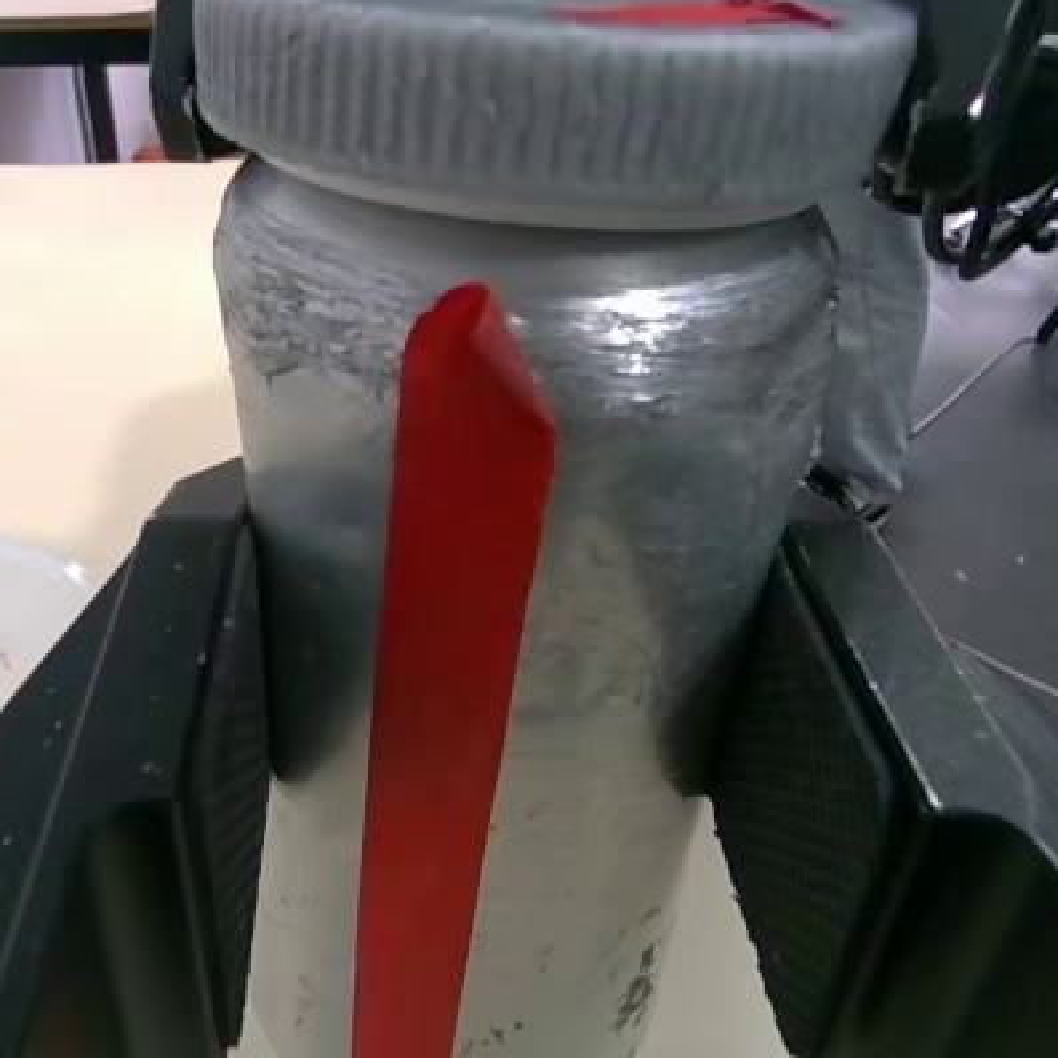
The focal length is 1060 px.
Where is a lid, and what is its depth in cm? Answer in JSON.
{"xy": [507, 73], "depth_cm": 5.6}
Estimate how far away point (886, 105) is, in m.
0.064
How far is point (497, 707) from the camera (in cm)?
7.1
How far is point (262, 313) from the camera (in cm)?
6.9
